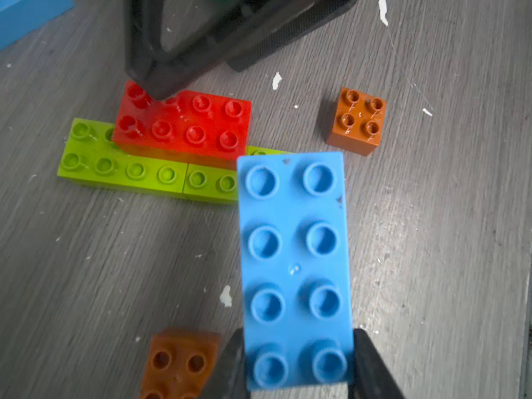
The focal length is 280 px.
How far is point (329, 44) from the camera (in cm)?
21.3
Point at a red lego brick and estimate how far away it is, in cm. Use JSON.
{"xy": [192, 127], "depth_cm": 14.0}
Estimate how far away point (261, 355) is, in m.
0.073
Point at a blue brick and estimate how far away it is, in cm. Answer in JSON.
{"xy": [292, 204], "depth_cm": 7.8}
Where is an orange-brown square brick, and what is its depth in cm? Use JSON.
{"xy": [356, 134], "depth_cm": 17.9}
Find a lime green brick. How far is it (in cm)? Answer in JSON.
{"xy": [94, 164], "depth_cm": 14.5}
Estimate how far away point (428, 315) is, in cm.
17.8
